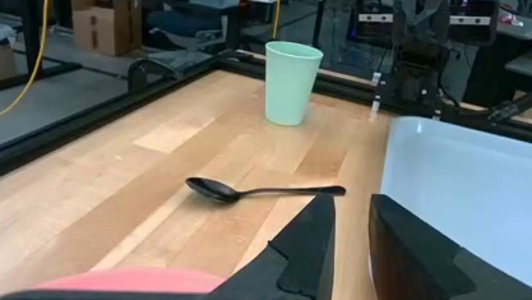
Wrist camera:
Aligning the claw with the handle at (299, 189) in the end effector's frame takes 26 millimetres left and 146 millimetres down.
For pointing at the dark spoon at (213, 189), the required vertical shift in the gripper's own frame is down.
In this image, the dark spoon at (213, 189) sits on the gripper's left.
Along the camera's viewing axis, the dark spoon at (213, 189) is 399 millimetres out.
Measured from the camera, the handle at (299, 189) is 448 millimetres away.
